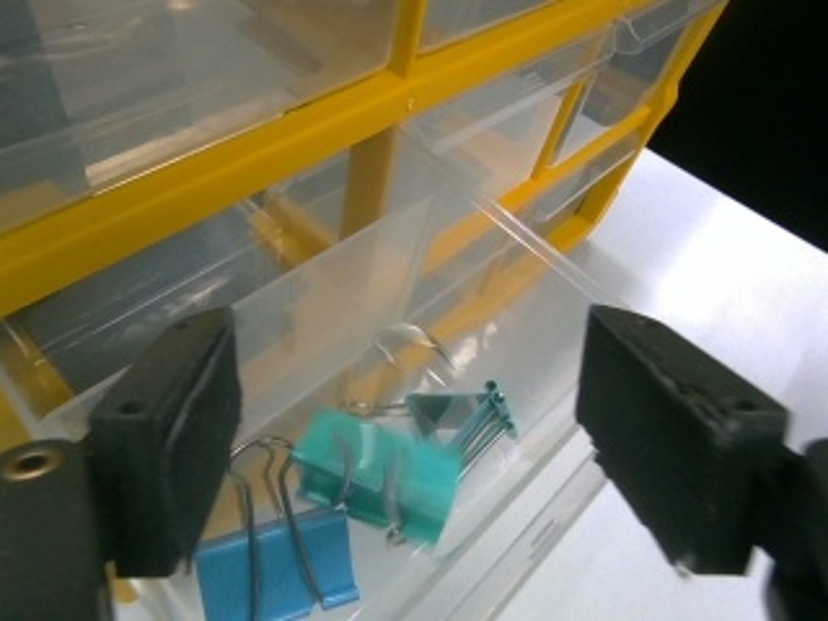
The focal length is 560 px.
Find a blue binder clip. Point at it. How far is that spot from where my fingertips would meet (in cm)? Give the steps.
Where the fingertips would meet: pixel (402, 348), depth ≈ 11.4 cm
Blue binder clip: pixel (275, 570), depth ≈ 13.9 cm
Forward = object depth - fingertip depth = 13.9 - 11.4 = 2.5 cm
Right of the fingertips ≈ -2.9 cm
Down from the fingertips ≈ 5.7 cm
Straight-line distance = √(forward² + right² + down²) = √(2.5² + (-2.9)² + 5.7²) = 6.9 cm
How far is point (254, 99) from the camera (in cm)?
12.6
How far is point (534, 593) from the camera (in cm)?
27.9
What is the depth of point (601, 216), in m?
0.413
